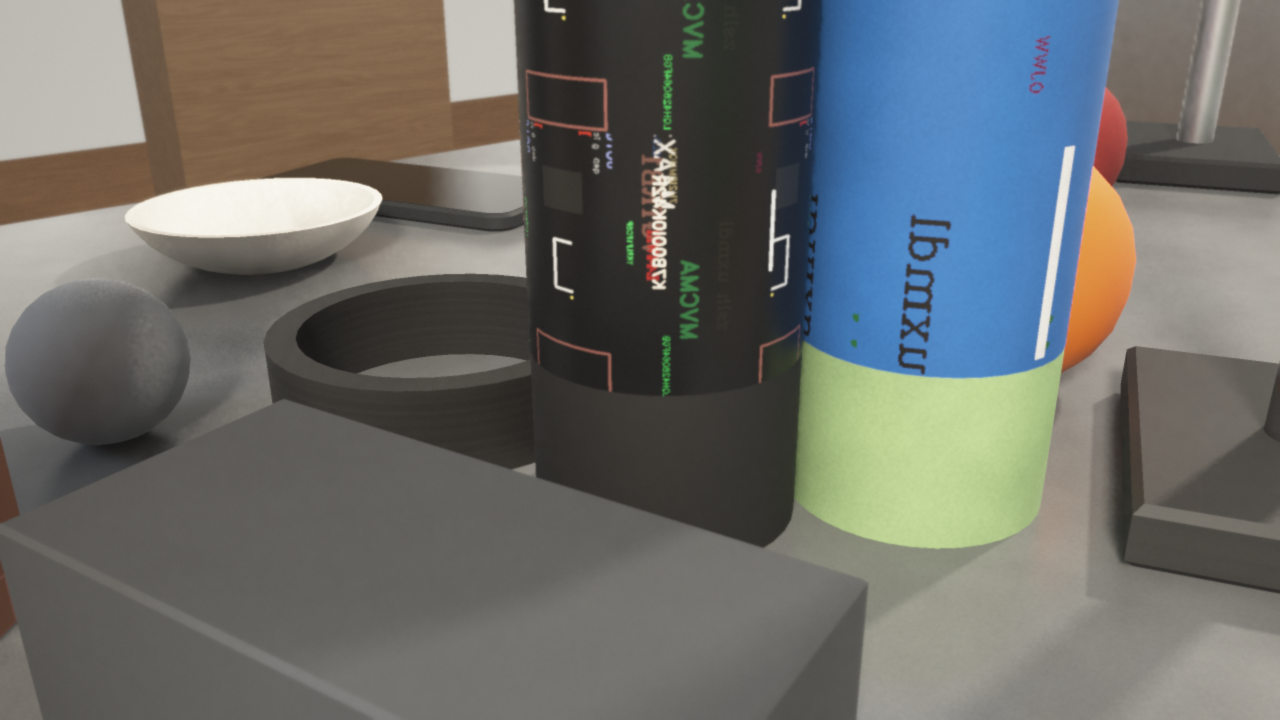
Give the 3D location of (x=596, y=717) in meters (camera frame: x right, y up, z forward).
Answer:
(-0.005, -0.042, 0.126)

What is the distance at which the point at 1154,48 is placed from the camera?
10.278ft

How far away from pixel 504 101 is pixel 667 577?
18.992ft

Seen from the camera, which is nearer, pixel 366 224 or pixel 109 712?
pixel 109 712

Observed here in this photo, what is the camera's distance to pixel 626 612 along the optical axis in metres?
0.145

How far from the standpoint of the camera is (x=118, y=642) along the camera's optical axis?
0.514ft

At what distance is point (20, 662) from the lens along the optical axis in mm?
199

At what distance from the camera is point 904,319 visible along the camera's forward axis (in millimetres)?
216

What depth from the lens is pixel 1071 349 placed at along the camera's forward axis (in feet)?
0.938

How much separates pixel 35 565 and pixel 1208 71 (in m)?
0.591

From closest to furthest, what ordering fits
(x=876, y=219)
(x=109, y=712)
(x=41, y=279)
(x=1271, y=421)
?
(x=109, y=712) → (x=876, y=219) → (x=1271, y=421) → (x=41, y=279)

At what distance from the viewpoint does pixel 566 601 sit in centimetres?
14.7

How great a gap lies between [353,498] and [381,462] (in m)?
0.013

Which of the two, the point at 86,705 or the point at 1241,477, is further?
the point at 1241,477

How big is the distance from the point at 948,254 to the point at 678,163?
0.057 metres

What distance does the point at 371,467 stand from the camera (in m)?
0.184

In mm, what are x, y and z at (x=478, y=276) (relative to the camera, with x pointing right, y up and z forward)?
(-50, 26, 336)
